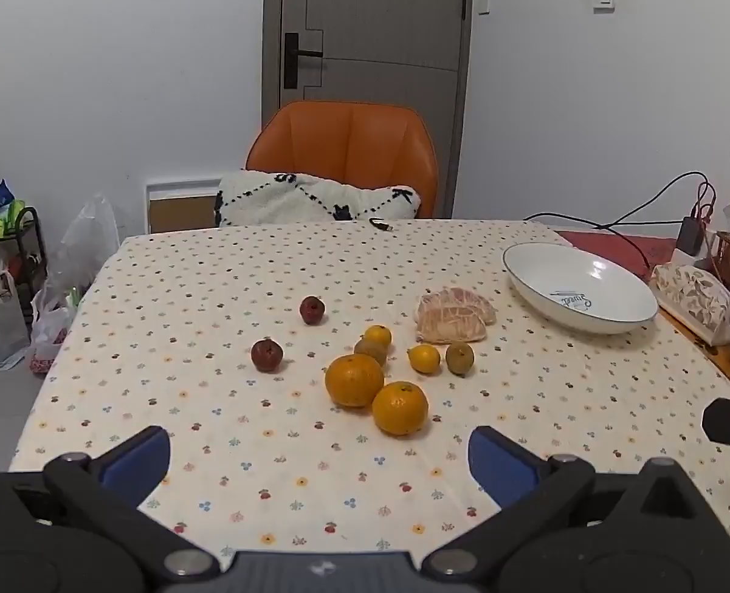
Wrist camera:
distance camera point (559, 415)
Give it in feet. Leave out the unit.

1

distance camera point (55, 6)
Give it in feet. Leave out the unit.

4

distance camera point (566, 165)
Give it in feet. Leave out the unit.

4

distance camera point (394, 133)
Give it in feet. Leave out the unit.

4

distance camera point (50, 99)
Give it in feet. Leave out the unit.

5

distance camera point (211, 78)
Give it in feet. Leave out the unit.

5

